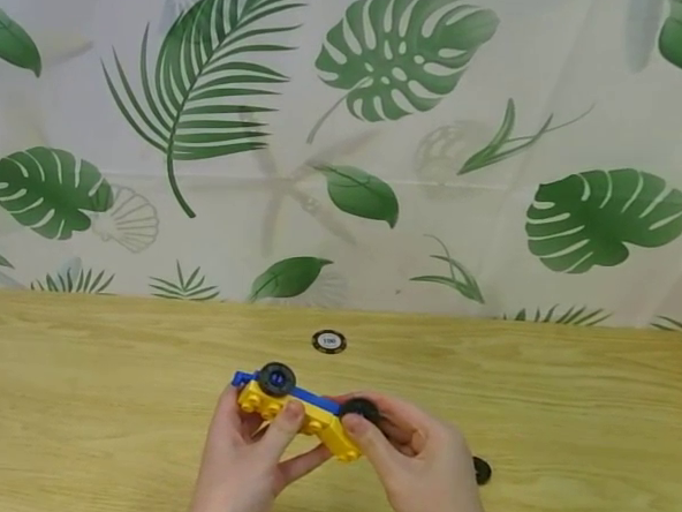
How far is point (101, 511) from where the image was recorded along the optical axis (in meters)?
0.52

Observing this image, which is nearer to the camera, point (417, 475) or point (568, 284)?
point (417, 475)

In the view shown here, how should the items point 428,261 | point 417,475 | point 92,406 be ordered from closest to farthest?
point 417,475 < point 92,406 < point 428,261

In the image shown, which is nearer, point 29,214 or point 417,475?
point 417,475

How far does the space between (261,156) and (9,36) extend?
28.1 centimetres

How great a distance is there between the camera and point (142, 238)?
2.272 feet

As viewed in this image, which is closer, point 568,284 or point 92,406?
point 92,406

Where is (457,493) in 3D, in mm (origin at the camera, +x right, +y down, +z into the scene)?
(69, 163, 401)

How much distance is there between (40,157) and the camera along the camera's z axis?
1.974ft

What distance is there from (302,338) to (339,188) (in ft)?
0.67

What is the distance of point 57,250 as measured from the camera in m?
0.70

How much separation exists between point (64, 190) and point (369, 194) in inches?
13.58

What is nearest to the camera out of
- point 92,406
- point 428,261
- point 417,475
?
point 417,475

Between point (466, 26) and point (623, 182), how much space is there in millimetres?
240

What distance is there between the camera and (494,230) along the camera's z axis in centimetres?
70.1

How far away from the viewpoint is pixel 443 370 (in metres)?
0.71

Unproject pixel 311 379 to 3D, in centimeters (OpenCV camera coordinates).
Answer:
(-3.4, 15.1, 67.3)

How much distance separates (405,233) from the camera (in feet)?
2.32

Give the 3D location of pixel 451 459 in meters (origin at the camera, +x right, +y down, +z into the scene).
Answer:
(0.066, 0.143, 0.410)

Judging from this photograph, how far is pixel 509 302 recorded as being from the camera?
2.527 ft

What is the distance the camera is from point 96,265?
28.27 inches

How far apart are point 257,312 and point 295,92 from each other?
1.019 ft

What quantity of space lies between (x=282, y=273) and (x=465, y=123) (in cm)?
27.6
